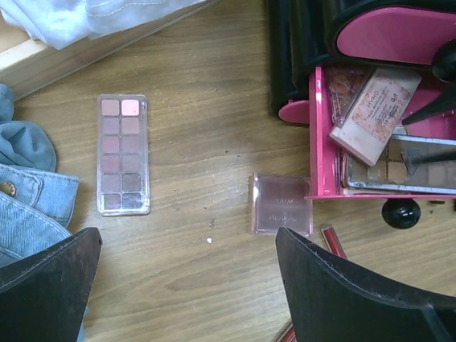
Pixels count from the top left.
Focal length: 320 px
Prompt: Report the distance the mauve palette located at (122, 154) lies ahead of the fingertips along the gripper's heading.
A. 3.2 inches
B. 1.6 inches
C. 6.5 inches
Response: C. 6.5 inches

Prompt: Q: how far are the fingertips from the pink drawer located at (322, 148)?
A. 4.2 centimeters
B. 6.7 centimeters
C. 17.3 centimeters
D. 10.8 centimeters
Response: C. 17.3 centimeters

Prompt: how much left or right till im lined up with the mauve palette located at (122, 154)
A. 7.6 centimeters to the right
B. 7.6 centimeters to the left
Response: B. 7.6 centimeters to the left

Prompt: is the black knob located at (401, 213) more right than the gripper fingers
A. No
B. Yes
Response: B. Yes

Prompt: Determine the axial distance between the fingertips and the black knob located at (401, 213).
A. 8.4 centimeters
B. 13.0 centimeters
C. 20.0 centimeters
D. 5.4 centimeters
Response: A. 8.4 centimeters

